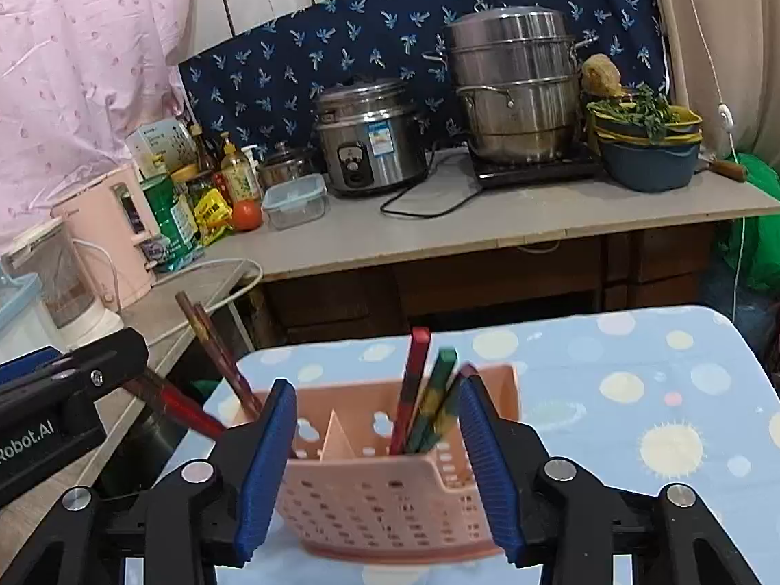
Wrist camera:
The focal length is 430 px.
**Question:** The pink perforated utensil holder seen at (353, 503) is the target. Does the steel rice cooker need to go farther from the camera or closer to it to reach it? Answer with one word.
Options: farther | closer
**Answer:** closer

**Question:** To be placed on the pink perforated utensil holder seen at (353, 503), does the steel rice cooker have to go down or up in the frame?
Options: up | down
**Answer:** down

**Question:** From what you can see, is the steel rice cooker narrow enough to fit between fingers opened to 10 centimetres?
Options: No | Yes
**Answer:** No

